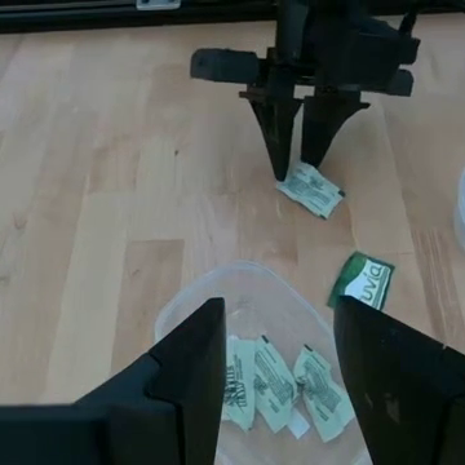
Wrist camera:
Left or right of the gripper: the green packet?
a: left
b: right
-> b
